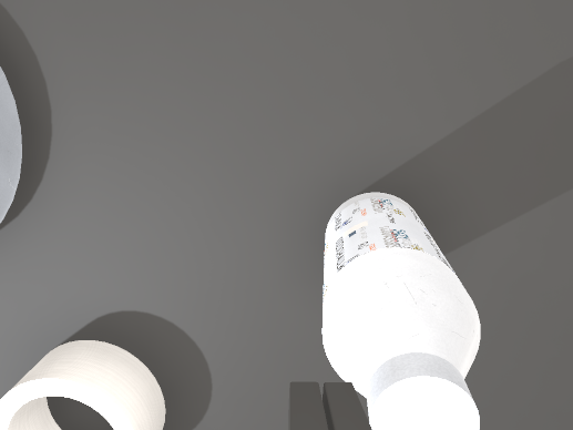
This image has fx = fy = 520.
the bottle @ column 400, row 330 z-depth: 169 millimeters
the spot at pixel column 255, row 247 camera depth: 325 millimeters
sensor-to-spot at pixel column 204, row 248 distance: 328 millimeters
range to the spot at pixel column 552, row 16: 280 millimeters
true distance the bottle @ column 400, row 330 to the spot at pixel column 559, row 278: 190 millimeters
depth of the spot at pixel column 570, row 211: 304 millimeters
